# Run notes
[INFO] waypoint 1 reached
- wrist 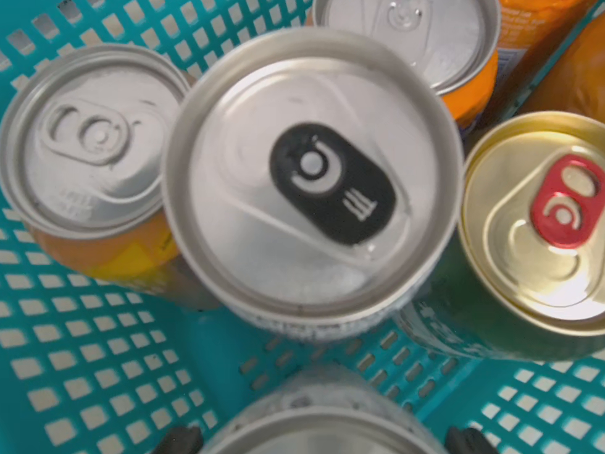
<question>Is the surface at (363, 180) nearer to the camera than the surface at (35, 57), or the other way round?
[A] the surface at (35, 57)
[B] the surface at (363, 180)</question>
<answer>B</answer>
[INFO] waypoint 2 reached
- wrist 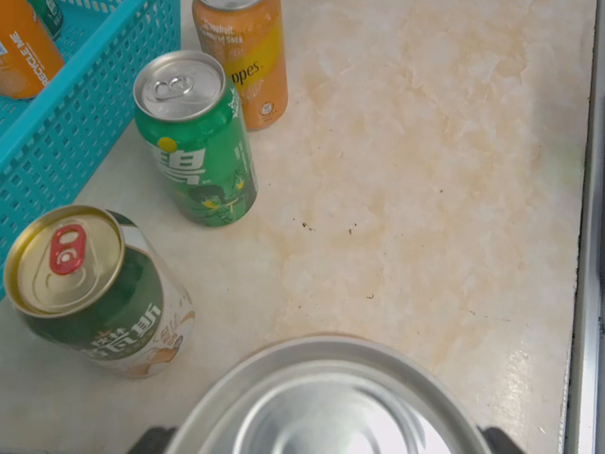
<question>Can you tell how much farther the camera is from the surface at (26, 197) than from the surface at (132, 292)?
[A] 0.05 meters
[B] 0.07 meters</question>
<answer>B</answer>
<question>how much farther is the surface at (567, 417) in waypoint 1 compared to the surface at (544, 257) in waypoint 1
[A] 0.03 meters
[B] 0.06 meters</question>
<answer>B</answer>
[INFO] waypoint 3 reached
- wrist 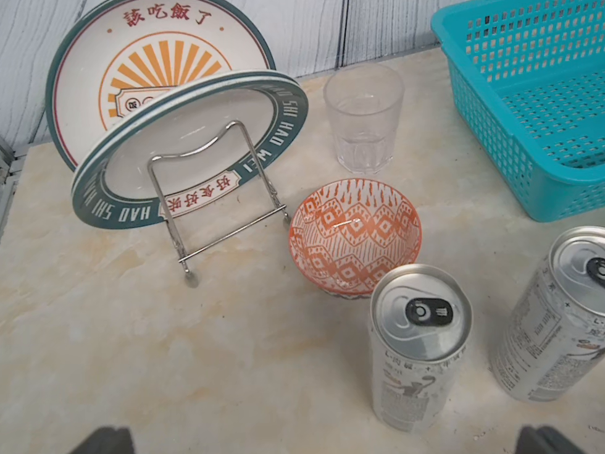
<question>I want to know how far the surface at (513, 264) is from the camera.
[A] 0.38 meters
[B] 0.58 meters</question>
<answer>A</answer>
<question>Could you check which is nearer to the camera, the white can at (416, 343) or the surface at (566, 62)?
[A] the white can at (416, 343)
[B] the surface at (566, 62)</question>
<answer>A</answer>
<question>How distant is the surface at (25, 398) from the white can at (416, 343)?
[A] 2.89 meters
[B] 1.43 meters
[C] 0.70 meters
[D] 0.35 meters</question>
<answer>D</answer>
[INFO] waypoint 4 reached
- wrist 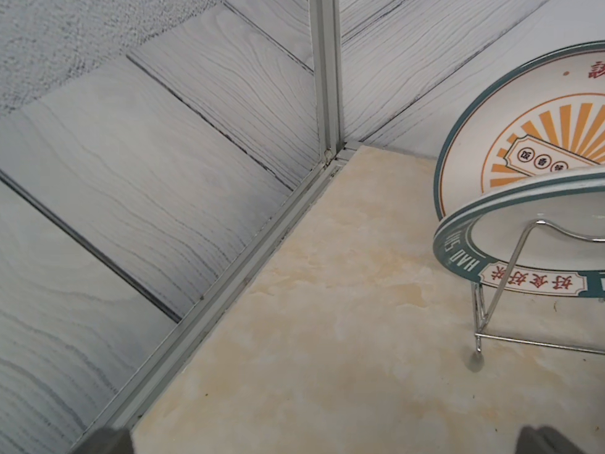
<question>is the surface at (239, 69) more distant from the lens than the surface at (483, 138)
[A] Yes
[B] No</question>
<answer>A</answer>
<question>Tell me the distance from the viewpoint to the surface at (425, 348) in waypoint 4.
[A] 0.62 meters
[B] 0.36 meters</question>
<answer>B</answer>
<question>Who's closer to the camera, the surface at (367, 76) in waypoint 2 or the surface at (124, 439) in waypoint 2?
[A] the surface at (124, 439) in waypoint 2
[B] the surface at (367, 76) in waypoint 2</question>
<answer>A</answer>
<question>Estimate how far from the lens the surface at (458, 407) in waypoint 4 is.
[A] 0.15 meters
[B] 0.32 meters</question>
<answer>B</answer>
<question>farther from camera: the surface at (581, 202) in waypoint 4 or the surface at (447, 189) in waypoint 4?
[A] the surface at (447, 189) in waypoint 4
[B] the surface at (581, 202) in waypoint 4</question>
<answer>A</answer>
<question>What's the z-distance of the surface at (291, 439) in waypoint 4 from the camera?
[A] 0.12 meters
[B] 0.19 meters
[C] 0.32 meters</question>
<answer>C</answer>
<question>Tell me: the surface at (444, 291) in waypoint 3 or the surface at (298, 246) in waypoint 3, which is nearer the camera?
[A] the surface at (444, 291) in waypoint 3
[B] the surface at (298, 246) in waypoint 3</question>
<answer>A</answer>
